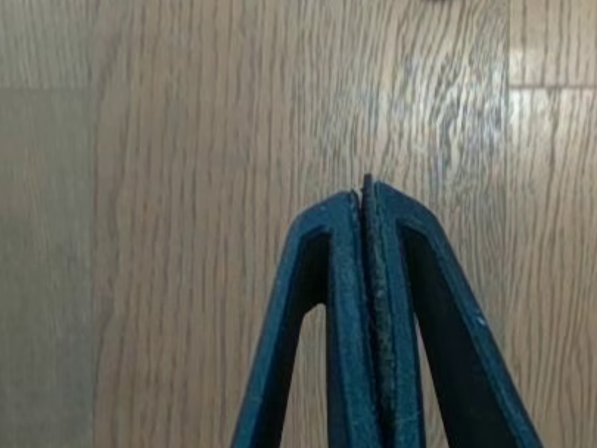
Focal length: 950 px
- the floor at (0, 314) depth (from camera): 0.579m
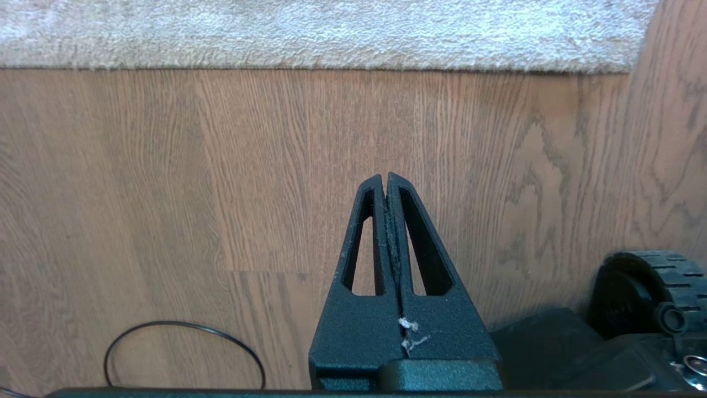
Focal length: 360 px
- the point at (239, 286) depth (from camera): 0.537m
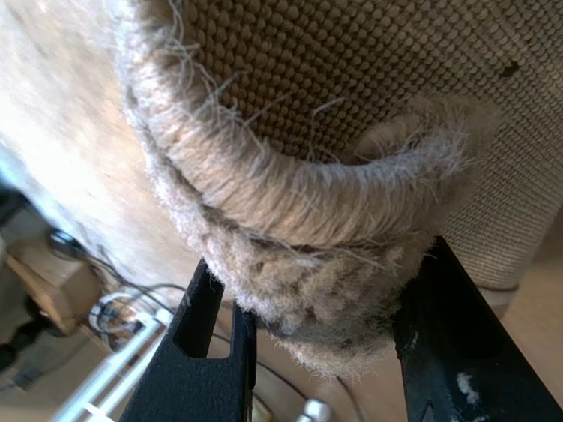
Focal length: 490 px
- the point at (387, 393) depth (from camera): 0.818m
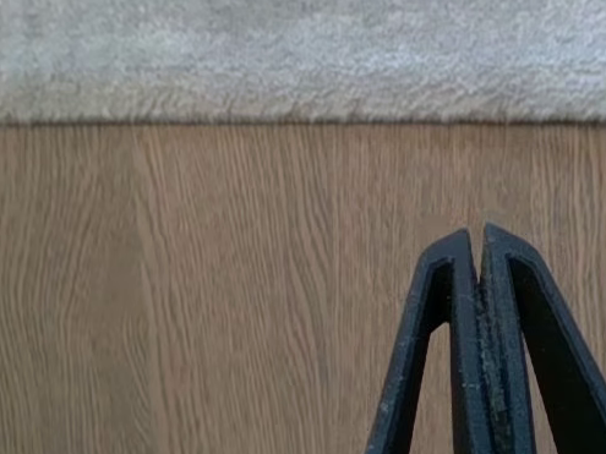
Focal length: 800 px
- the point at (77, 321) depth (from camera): 0.564m
